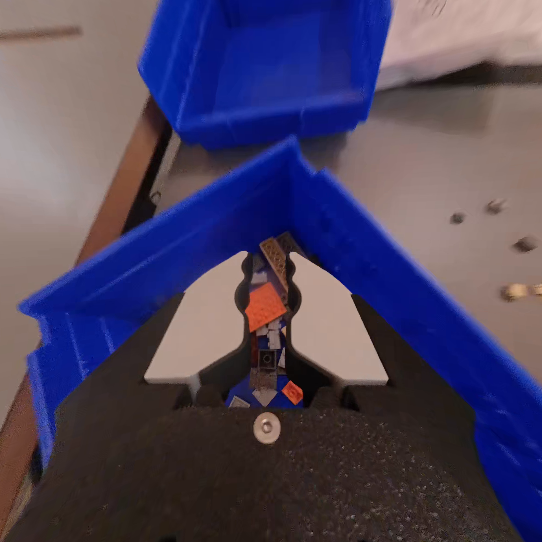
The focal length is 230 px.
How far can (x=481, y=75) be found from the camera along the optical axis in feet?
0.887

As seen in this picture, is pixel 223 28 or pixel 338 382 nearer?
pixel 338 382

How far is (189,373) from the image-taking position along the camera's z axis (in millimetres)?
63

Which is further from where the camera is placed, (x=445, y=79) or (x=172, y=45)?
(x=445, y=79)

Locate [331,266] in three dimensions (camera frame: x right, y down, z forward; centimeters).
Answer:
(5.5, -0.4, 20.6)

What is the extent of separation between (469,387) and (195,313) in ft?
0.504

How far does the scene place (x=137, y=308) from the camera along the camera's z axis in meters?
0.209

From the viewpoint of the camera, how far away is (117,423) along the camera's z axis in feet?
0.172

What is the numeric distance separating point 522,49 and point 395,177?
136mm

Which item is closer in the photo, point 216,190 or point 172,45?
point 216,190

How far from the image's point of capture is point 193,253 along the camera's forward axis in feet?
0.628

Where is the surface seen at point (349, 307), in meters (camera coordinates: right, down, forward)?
(0.030, 0.014, 0.088)

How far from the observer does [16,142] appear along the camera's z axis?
26.6 cm

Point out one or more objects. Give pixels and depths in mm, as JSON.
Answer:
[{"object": "orange plate", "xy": [265, 308], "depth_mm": 206}, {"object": "tan plate", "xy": [274, 261], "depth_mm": 224}, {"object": "blue bin", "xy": [381, 234], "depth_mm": 126}]

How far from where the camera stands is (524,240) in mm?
202

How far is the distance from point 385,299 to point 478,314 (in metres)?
0.109

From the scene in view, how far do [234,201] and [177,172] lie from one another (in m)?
0.172

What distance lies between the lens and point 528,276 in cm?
19.9
